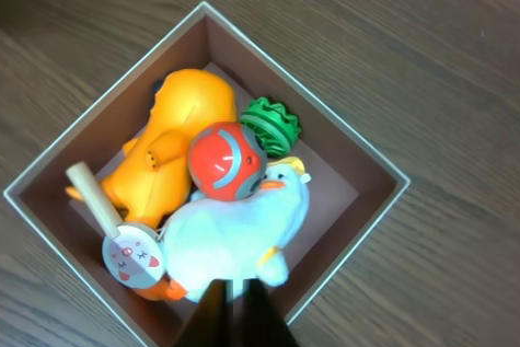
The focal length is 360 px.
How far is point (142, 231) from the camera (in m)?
0.249
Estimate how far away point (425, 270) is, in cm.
30.9
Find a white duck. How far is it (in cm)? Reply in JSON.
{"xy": [233, 231], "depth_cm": 24.2}
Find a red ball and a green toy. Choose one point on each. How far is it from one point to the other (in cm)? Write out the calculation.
Red ball: at (224, 162), depth ≈ 23.9 cm
Green toy: at (268, 122), depth ≈ 28.1 cm
Gap across the image ≈ 4.7 cm
Depth gap = 28.1 − 23.9 = 4.2 cm
Distance = √(gap across the image² + depth gap²) = √(4.7² + 4.2²) = 6.3 cm
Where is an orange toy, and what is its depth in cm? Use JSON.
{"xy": [161, 138], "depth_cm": 25.3}
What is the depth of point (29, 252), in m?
0.315
